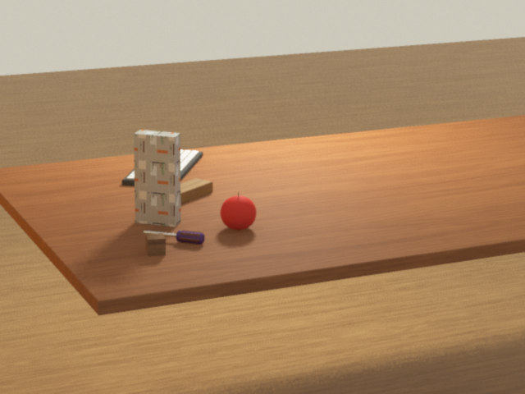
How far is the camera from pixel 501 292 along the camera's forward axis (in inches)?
174.00

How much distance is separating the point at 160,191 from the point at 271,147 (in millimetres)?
728

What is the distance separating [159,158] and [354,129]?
359.0 centimetres

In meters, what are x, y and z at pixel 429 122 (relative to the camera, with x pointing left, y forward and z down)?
(-0.807, 6.616, -0.359)

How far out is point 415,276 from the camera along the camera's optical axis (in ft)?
14.947

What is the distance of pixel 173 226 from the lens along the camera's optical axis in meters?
2.986

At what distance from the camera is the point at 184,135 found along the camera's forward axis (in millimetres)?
6309

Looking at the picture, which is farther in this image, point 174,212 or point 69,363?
point 69,363

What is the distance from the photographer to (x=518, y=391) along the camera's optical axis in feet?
12.137

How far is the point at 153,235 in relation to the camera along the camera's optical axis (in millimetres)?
2813

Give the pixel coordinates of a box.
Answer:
(157, 177)

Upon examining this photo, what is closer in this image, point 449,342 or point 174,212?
point 174,212

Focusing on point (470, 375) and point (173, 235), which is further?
point (470, 375)

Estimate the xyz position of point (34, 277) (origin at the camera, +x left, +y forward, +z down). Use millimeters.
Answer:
(748, 4493, 265)

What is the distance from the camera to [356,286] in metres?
4.452

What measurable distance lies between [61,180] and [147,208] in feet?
1.353

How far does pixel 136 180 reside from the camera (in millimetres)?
2981

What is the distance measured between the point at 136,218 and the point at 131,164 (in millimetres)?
480
